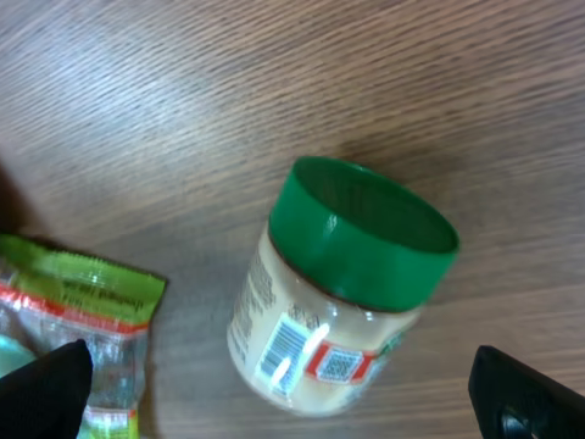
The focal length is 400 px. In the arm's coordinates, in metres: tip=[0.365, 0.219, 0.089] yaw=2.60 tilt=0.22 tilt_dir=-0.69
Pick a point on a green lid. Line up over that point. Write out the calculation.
Green lid: pixel (361, 237)
Spot straight below the gripper: (304, 286)
Error right in the picture ≈ 0.016 m
Error up in the picture ≈ 0.019 m
Picture right, in the arm's axes = (cos(yaw), sin(yaw)) = (cos(2.60), sin(2.60)) = (-0.857, 0.516)
Picture up, in the arm's axes = (-sin(yaw), cos(yaw)) = (-0.516, -0.857)
Move = error right * picture right + error up * picture up = 0.016 * (-0.857, 0.516) + 0.019 * (-0.516, -0.857) = (-0.024, -0.008) m
New position = tip + move = (0.365, 0.219) + (-0.024, -0.008) = (0.341, 0.211) m
Length of the move = sqrt((-0.024)^2 + (-0.008)^2) = 0.025 m
Lined up already (within 0.02 m)? 0.025 >= 0.02, so no
